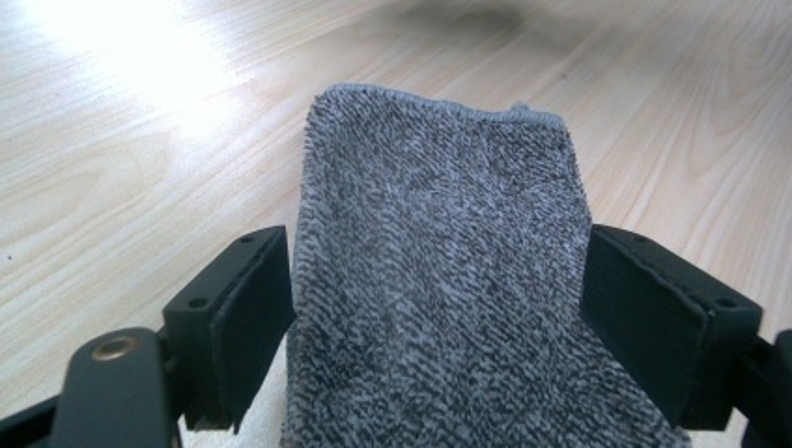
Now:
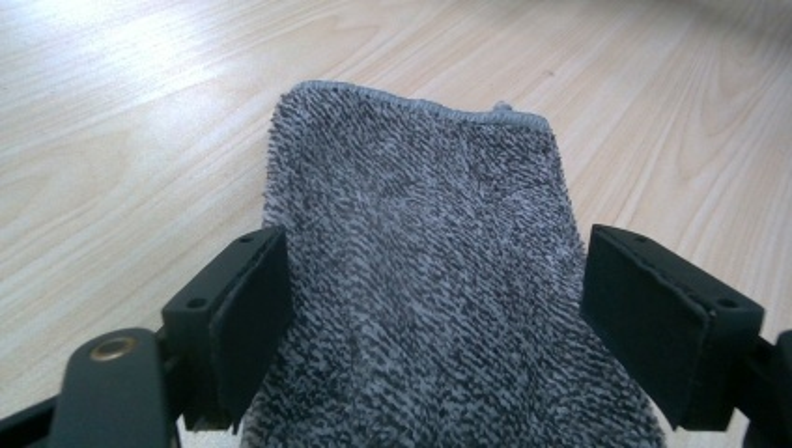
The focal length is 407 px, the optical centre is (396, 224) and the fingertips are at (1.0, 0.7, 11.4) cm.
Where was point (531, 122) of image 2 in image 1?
[547, 120]
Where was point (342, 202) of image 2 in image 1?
[373, 193]
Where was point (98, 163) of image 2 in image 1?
[143, 161]
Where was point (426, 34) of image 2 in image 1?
[443, 40]
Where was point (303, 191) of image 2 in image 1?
[338, 183]
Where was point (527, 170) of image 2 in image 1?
[544, 165]
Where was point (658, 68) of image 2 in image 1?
[669, 68]
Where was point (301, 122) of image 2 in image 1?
[334, 120]
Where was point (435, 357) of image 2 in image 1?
[463, 332]
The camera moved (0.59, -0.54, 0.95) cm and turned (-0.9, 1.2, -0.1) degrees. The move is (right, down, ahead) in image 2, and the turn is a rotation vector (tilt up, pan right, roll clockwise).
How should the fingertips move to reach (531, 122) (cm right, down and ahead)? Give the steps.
Match in image 1: (547, 120)
Lens distortion: small
Without the rotation = (547, 120) rotated by (0.9, -1.2, 0.1) degrees = (538, 114)
Parallax in y = 114 − 122 = -8 px, too small to triangulate
Estimated depth ≈ 14.2 cm
Right of the camera = (x − centre x) × depth / focal length = (531 − 396) × 14.2 / 407 = 4.7 cm
Down from the camera = (y − centre y) × depth / focal length = (122 − 224) × 14.2 / 407 = -3.6 cm
Offset = (right, down, depth) − fingertips = (4.7, -3.6, 14.2) − (1.0, 0.7, 11.4) = (3.7, -4.3, 2.8) cm
Between the fingers? no
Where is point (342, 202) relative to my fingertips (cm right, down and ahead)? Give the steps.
Match in image 1: (373, 193)
Lens distortion: small
Without the rotation = (373, 193) rotated by (0.9, -1.2, 0.1) degrees = (364, 186)
Parallax in x = 364 − 342 = 22 px
Pixels from centre = 364 − 396 = -32 px
Depth = (focal length × move right − pixels from centre × move ahead) / parallax = (407 × 0.59 − (-32) × 0.95) / 22 = (240.13 − (-30.4)) / 22 = 270.53 / 22 = 12.3 cm
Right of the camera = (x − centre x) × depth / focal length = (342 − 396) × 12.3 / 407 = -1.6 cm
Down from the camera = (y − centre y) × depth / focal length = (202 − 224) × 12.3 / 407 = -0.7 cm
Offset = (right, down, depth) − fingertips = (-1.6, -0.7, 12.3) − (1.0, 0.7, 11.4) = (-2.6, -1.4, 0.9) cm
Between the fingers? maybe
